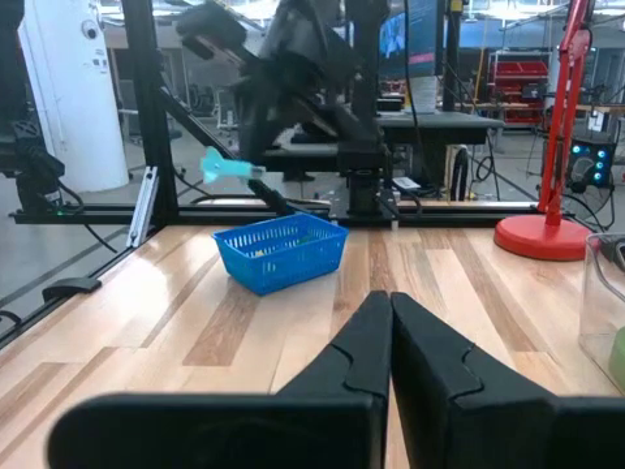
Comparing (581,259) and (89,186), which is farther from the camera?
(89,186)

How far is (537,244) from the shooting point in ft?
1.947

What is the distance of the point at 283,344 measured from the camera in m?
0.423

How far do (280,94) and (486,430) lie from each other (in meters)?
0.395

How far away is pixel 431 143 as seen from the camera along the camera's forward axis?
3.865 ft

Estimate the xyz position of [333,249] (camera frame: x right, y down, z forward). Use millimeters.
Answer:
(29, 20, 556)

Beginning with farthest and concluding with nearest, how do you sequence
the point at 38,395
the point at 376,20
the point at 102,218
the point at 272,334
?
the point at 102,218 → the point at 376,20 → the point at 272,334 → the point at 38,395

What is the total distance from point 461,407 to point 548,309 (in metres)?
0.479

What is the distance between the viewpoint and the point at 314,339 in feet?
1.413

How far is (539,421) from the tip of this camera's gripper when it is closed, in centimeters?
7.2

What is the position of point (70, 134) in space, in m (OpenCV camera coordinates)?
(-1.946, -0.808, 3.618)

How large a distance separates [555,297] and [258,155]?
1.254ft

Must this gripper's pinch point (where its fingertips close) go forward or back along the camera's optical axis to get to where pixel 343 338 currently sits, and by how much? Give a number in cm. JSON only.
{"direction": "back", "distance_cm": 3.0}

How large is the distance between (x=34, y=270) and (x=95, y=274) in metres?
2.493

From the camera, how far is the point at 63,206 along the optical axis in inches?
32.79

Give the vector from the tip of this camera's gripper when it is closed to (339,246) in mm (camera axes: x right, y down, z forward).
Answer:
(16, -3, 452)

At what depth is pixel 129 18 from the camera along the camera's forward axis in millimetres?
678

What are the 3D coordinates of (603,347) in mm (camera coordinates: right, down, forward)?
(264, 102, 358)

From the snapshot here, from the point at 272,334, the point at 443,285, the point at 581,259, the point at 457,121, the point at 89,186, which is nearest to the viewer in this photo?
the point at 272,334

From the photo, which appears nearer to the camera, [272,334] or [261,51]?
[261,51]

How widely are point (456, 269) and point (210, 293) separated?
1.074 feet

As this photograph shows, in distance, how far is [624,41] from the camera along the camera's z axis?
11.934 ft

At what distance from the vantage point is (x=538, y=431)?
0.117ft

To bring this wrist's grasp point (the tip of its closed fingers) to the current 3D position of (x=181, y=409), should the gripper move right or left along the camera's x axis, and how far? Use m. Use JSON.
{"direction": "left", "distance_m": 0.032}

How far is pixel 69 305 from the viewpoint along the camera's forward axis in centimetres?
52.0

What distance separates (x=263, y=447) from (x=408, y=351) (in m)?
0.049

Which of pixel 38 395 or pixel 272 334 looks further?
pixel 272 334
